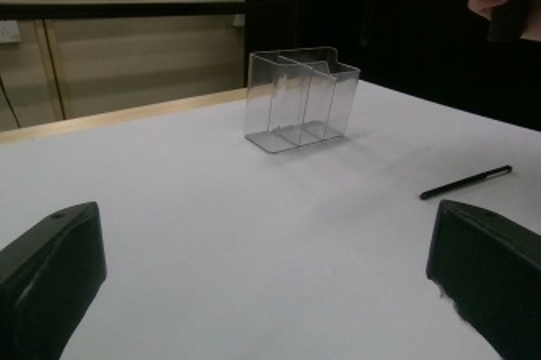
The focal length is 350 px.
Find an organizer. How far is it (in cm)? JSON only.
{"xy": [301, 84], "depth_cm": 36.9}
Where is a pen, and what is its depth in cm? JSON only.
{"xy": [504, 170], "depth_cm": 38.9}
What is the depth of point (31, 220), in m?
0.28
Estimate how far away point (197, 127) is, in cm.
45.4
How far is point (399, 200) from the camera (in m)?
0.33
